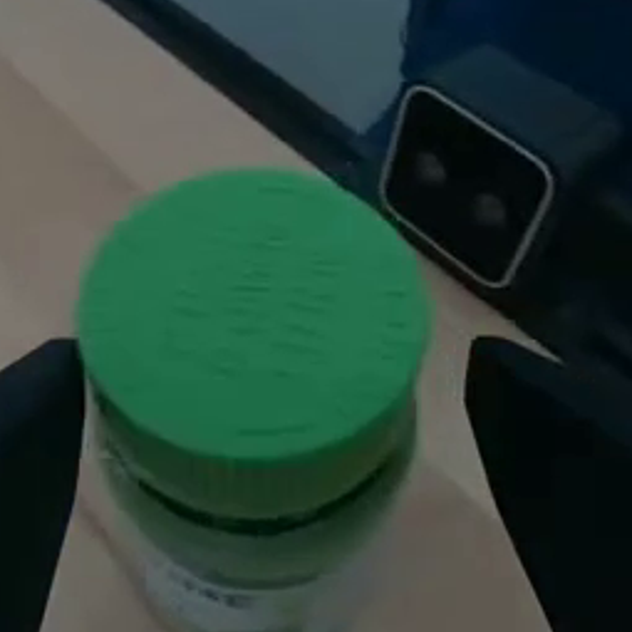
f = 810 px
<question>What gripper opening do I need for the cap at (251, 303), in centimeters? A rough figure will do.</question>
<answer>4</answer>
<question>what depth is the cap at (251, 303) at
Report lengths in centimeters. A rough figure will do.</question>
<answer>9</answer>
